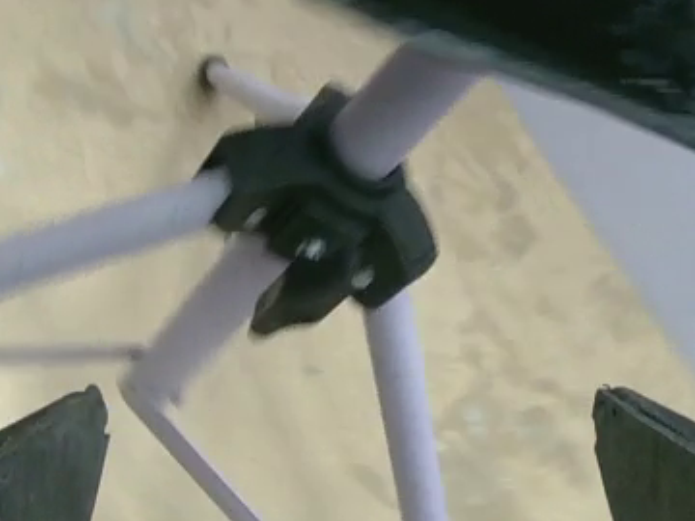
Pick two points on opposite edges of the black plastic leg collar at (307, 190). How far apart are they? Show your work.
True size: about 4.7 cm
Edge pixels: (283, 126), (348, 298)
Size in pixels = sqrt((348 - 283)^2 + (298 - 126)^2) = 184 px
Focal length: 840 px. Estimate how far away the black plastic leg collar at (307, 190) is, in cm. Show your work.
Depth = focal length * true size / size in pixels = 840 * 4.7 / 184 = 21.5 cm
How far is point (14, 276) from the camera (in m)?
0.191
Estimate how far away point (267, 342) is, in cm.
43.6
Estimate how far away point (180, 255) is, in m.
0.437
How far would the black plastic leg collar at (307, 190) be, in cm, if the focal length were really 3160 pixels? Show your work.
Depth = focal length * true size / size in pixels = 3160 * 4.7 / 184 = 80.7 cm
